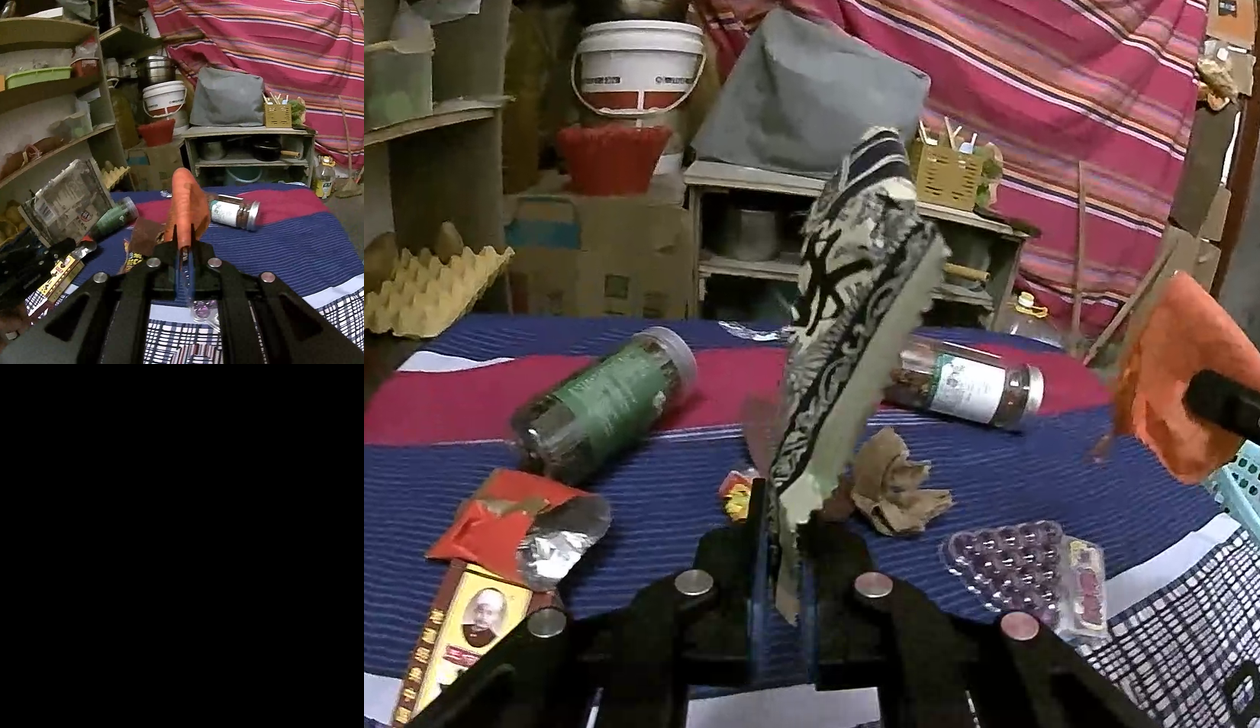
Need to know the nearer one: the white-labelled jar at pixel 972,387 or the red foil packet at pixel 515,525. Tell me briefly.
Looks like the red foil packet.
What distance separates the yellow printed box at pixel 470,639 from the camera? Give it in centimeters. Tell me briefly.
Roughly 13.9 centimeters.
Need depth of the black-and-grey patterned wrapper at pixel 850,319 from the camera. Give it in centimeters. Tell me briefly.
The black-and-grey patterned wrapper at pixel 850,319 sits about 8.6 centimeters away.
If I drew a straight line from the spot at pixel 526,156 to the yellow printed box at pixel 470,639, how long would it be? Give it in centimeters. Tell me briefly.
Close to 92.9 centimeters.
Which is the far one, the green-labelled jar at pixel 608,410 or the orange wrapper at pixel 1178,372? Tell me briefly.
The green-labelled jar sits farther back.
Which is at less depth: the spot at pixel 918,540 or the spot at pixel 838,662? Tell me briefly.
The spot at pixel 838,662 sits closer.
